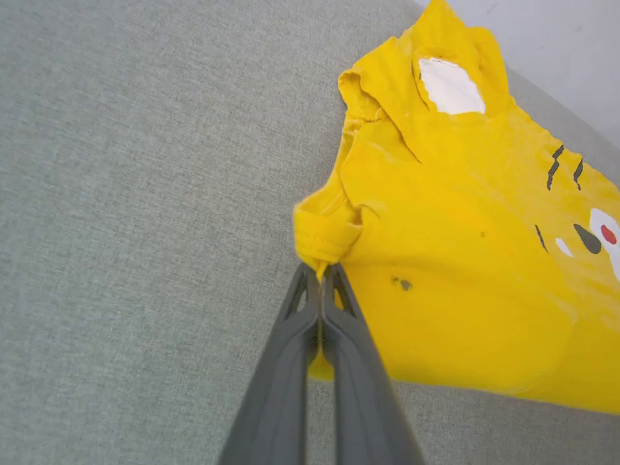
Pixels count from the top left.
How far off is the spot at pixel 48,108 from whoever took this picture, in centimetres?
15.8 cm

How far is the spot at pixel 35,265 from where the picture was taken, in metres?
0.140 m

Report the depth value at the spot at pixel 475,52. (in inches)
11.6 in

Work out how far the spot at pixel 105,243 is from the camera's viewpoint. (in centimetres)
15.1 cm

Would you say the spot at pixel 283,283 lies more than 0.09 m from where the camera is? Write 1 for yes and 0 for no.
1

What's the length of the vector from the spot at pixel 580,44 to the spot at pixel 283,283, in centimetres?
59.3 cm

